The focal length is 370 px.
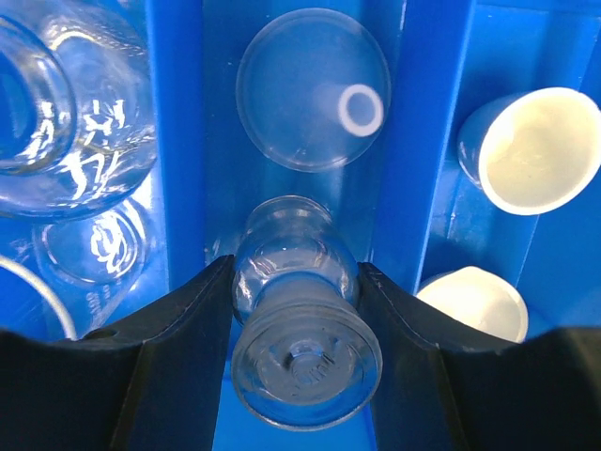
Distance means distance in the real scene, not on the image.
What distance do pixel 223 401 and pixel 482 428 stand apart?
144mm

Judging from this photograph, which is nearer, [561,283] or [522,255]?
[561,283]

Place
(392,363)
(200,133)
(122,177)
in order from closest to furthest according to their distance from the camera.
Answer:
(392,363) → (122,177) → (200,133)

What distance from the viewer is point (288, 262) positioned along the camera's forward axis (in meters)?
0.12

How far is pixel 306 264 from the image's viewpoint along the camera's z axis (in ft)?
0.39

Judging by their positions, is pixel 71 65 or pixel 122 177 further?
pixel 122 177

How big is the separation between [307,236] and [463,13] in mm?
78

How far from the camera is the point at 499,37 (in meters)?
0.15

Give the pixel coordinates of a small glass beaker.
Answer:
(302,361)

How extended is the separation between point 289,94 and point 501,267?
136 millimetres

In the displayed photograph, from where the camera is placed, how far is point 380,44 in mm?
147

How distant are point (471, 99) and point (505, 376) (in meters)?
0.14

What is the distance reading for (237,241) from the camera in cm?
17.5

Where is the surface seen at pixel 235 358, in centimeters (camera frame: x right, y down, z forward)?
(-1.7, 3.3, 9.1)

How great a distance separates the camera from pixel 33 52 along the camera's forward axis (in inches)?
3.60

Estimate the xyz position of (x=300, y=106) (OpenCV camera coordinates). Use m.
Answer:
(-0.001, -0.050, 0.154)

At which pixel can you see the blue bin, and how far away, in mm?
[427,141], 116 mm

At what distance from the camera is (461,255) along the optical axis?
0.18 metres

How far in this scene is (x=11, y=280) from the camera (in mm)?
159
